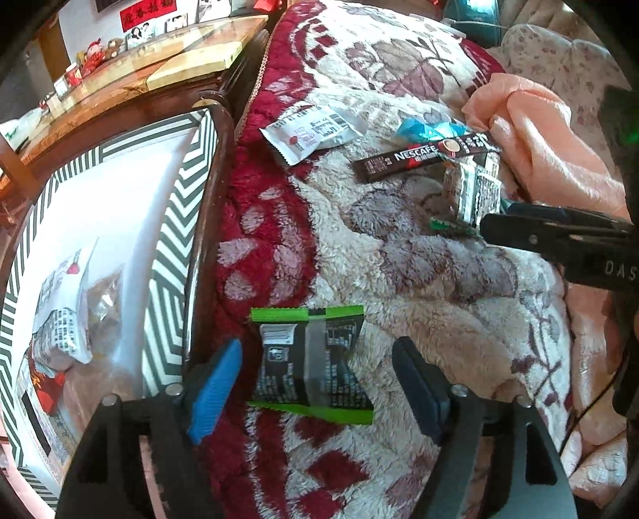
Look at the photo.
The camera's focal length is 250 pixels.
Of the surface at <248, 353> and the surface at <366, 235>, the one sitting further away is the surface at <366, 235>.
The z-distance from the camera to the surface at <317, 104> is 23.0 centimetres.
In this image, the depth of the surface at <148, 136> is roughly 15.1 centimetres.
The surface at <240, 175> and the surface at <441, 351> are 20.3 centimetres apart.
